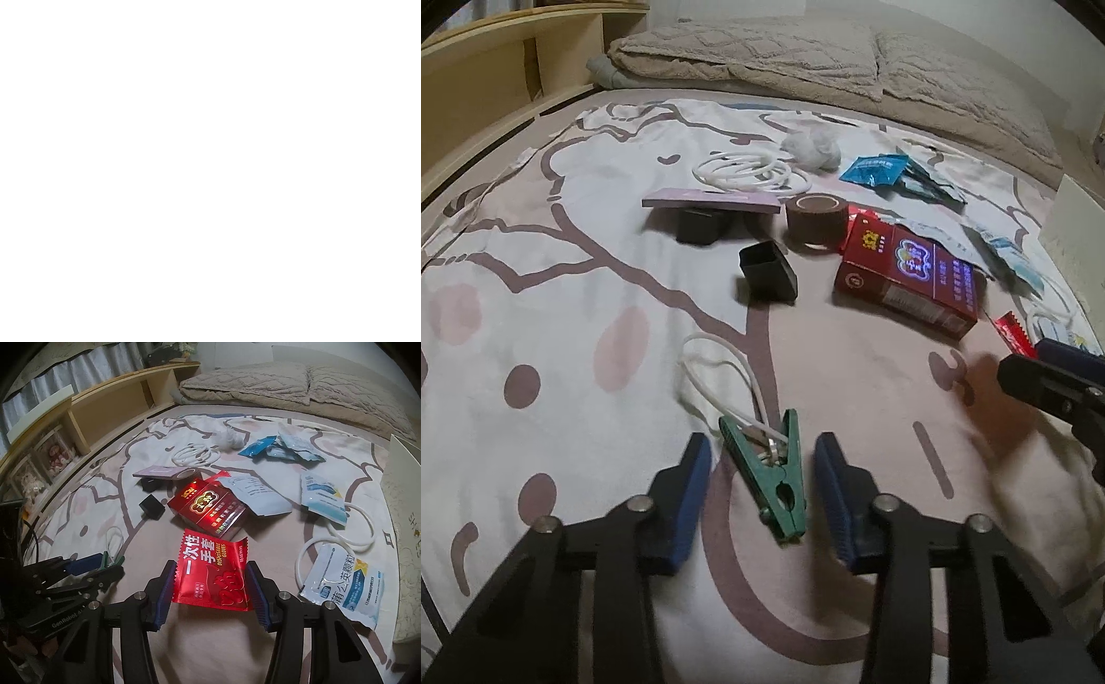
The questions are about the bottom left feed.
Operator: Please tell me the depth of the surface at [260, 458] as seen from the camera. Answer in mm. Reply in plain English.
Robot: The range from the camera to the surface at [260, 458] is 273 millimeters.
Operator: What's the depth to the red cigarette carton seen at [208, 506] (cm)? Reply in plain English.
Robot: Measured from the camera, the red cigarette carton seen at [208, 506] is 18 centimeters away.
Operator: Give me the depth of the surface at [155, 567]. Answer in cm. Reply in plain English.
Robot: The z-distance from the camera to the surface at [155, 567] is 17 centimeters.
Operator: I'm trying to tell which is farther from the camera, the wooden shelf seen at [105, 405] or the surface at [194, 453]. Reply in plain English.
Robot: Of the pair the wooden shelf seen at [105, 405] and the surface at [194, 453], the one farther out is the wooden shelf seen at [105, 405].
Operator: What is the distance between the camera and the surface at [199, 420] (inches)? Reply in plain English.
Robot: In camera coordinates, the surface at [199, 420] has a depth of 17 inches.
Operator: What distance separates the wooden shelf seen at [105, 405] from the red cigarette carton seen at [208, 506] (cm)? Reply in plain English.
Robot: The straight-line distance between the wooden shelf seen at [105, 405] and the red cigarette carton seen at [208, 506] is 102 centimeters.
